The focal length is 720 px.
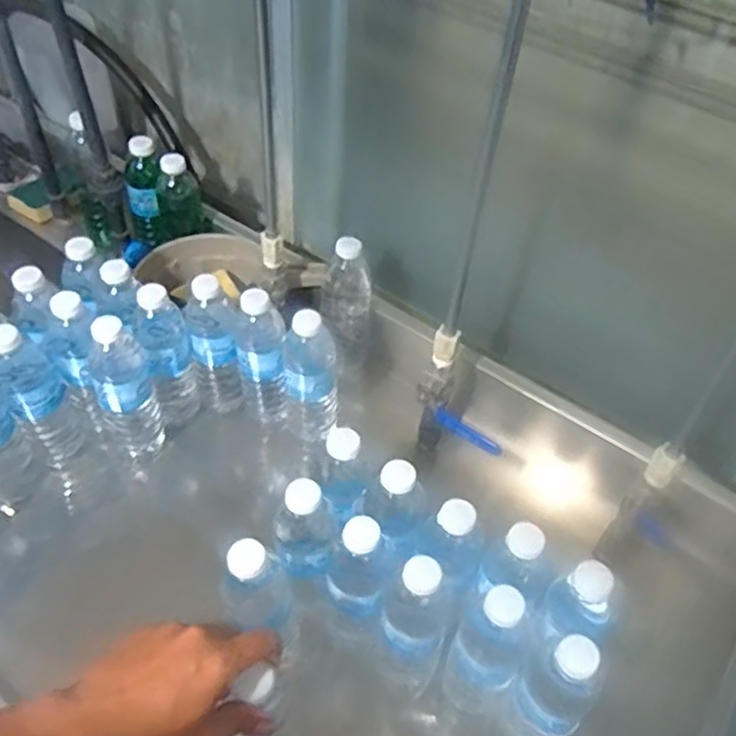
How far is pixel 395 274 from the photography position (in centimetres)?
102.8

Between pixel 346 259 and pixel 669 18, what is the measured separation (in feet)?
1.479

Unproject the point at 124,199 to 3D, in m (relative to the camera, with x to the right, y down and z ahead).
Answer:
(-0.341, -0.235, 1.015)

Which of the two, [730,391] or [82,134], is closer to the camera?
[730,391]

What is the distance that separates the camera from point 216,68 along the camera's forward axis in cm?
106.2

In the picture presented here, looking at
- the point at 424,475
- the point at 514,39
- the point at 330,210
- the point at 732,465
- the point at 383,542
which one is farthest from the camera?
the point at 330,210

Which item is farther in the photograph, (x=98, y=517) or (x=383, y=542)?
(x=98, y=517)

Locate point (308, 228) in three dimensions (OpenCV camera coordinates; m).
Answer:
(-0.087, -0.203, 1.052)

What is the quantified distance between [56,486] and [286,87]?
22.54 inches

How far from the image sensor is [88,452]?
88.9cm

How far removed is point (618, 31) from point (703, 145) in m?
0.274

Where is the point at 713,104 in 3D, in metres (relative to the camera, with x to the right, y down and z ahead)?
(0.399, -0.304, 0.837)

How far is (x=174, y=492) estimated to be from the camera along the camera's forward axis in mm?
864

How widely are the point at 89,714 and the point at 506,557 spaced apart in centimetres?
35.8

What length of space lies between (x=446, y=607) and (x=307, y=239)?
0.599m

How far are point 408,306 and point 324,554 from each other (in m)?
0.454

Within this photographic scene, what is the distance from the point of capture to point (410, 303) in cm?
102.6

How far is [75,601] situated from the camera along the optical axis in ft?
2.681

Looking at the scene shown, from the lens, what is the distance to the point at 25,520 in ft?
2.676

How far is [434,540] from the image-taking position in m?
0.670

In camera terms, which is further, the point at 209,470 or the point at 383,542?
the point at 209,470

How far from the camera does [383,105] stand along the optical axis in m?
0.930

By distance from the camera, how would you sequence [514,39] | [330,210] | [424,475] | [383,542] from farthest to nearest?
[330,210], [424,475], [383,542], [514,39]
